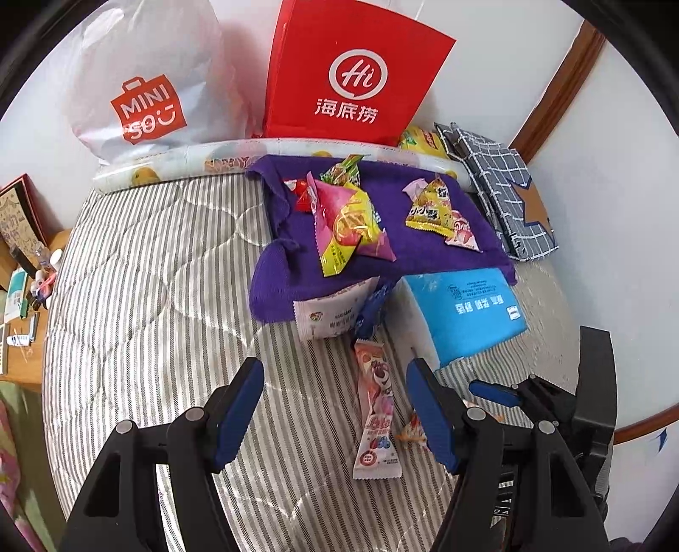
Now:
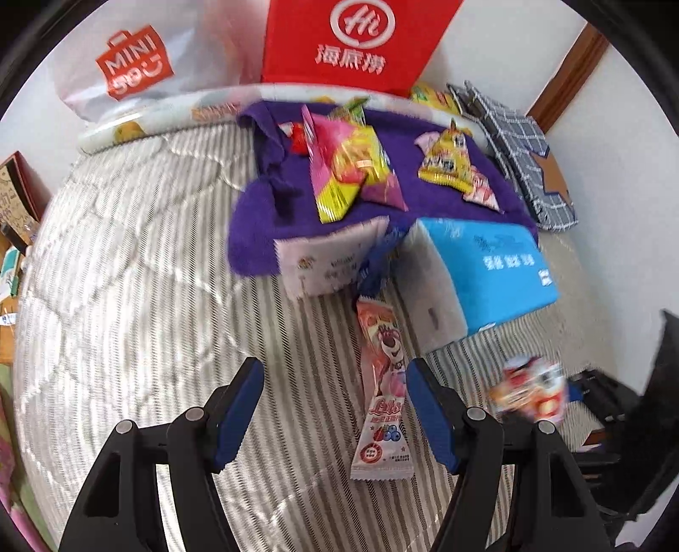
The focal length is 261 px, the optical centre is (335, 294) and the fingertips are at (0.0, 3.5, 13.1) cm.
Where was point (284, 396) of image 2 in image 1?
[300, 416]
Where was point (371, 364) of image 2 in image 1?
[366, 390]
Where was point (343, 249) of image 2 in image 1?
[344, 304]
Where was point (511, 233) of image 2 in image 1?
[483, 278]
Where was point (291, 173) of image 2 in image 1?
[297, 230]
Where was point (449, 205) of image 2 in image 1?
[433, 250]
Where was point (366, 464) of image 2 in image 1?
[364, 467]
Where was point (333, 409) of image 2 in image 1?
[338, 425]
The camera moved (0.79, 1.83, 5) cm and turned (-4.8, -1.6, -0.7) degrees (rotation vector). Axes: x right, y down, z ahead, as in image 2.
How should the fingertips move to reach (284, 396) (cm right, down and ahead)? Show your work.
Match in image 1: (300, 416)
Lens distortion: small
Corrected for the turn = (300, 416) rotated by (4.8, 1.6, 0.7) degrees = (307, 390)
Parallax in x = 307 − 284 = 23 px
Pixels from centre = 307 − 335 = -28 px
Depth = (focal length × move right − pixels from centre × move ahead) ÷ parallax = (261 × 0.79 − (-28) × 5) ÷ 23 = (206.19 − (-140)) ÷ 23 = 346.19 ÷ 23 = 15.1 cm
Right of the camera ≈ -3.1 cm
Down from the camera ≈ 6.2 cm
From the fingertips = (right, down, depth) − fingertips = (-3.1, 6.2, 15.1) − (0.0, 3.5, 13.1) = (-3.1, 2.7, 2.0) cm
Between the fingers? no
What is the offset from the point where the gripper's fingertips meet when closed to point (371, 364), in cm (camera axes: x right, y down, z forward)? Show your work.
Match in image 1: (366, 390)
Lens distortion: small
Corrected for the turn = (366, 390) rotated by (4.8, 1.6, 0.7) degrees = (371, 367)
Parallax in y = 367 − 364 = 3 px, too small to triangulate
Depth by eye ≈ 16.2 cm
Right of the camera = (x − centre x) × depth ÷ focal length = (371 − 335) × 16.2 ÷ 261 = 2.2 cm
Down from the camera = (y − centre y) × depth ÷ focal length = (364 − 294) × 16.2 ÷ 261 = 4.3 cm
From the fingertips = (right, down, depth) − fingertips = (2.2, 4.3, 16.2) − (0.0, 3.5, 13.1) = (2.2, 0.8, 3.1) cm
Between the fingers? no
